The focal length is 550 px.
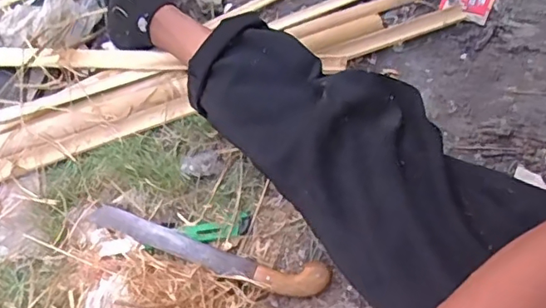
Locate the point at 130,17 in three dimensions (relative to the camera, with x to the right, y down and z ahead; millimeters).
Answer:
(-212, -203, 811)

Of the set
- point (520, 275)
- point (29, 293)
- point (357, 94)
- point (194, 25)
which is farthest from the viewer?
point (194, 25)

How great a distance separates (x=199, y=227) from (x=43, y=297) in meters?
0.21

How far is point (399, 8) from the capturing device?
0.86 metres

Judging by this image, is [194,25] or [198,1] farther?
[198,1]

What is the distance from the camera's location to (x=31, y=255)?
72.6cm

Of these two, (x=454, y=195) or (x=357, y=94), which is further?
(x=357, y=94)

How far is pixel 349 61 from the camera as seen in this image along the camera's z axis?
0.81m

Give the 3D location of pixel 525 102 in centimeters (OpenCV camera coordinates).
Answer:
(37.4, -7.6, 80.5)

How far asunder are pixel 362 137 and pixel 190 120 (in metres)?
0.33

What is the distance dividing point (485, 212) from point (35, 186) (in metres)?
0.60

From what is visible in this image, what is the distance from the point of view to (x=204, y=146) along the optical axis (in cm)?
77.8

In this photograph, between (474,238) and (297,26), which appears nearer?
(474,238)

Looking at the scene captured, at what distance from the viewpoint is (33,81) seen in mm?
857

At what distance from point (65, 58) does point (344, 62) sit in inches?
16.85

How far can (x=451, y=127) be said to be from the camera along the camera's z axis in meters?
0.79

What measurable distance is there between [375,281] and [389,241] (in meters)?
0.04

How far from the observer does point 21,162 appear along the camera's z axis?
776mm

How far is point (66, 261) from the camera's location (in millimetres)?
720

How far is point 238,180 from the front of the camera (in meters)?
0.76

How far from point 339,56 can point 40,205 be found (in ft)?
1.55

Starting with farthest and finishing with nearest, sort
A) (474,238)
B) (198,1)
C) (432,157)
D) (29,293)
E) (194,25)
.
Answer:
1. (198,1)
2. (194,25)
3. (29,293)
4. (432,157)
5. (474,238)

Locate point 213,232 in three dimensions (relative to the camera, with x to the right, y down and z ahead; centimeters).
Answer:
(-7.9, 10.4, 72.4)
